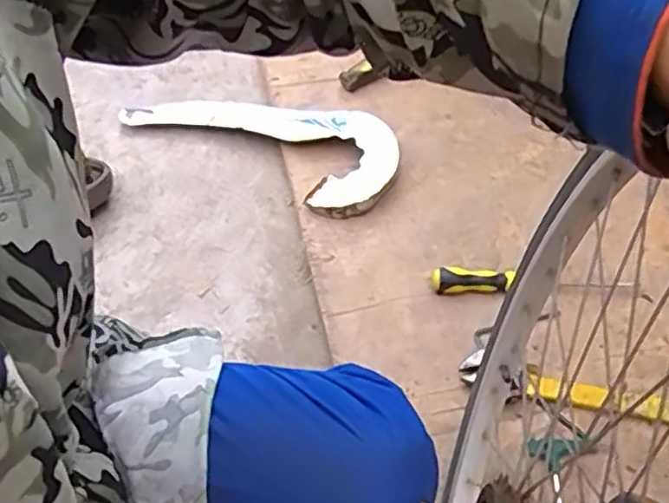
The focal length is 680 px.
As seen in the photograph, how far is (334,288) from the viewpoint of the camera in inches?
33.95

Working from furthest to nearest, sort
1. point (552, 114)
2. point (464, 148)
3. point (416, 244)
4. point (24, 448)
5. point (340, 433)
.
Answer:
point (464, 148), point (416, 244), point (340, 433), point (24, 448), point (552, 114)

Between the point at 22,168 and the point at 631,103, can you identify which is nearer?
the point at 631,103

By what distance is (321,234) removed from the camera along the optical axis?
0.910 metres

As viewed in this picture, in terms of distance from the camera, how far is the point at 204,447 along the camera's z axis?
475mm

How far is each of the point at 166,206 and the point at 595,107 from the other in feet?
2.801

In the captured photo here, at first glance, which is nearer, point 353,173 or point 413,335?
point 413,335

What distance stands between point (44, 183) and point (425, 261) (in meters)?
0.656

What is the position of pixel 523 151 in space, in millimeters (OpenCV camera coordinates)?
(270, -143, 971)

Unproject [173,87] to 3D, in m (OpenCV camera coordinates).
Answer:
(-0.265, -0.271, 1.122)

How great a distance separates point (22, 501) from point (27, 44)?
0.569ft

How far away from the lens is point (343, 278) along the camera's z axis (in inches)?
34.27

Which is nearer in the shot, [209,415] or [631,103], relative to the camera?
[631,103]

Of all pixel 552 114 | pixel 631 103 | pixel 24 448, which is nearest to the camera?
pixel 631 103

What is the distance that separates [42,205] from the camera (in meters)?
0.261

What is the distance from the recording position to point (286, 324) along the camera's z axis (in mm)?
864

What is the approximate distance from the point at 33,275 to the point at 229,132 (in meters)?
0.804

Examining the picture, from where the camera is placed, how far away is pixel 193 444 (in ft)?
1.560

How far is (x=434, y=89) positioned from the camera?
1037 millimetres

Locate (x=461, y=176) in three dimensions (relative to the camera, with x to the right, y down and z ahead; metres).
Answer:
(0.177, -0.105, 0.950)

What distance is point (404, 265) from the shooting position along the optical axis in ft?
2.872

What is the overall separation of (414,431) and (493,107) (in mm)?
652

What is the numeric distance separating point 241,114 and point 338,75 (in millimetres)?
164
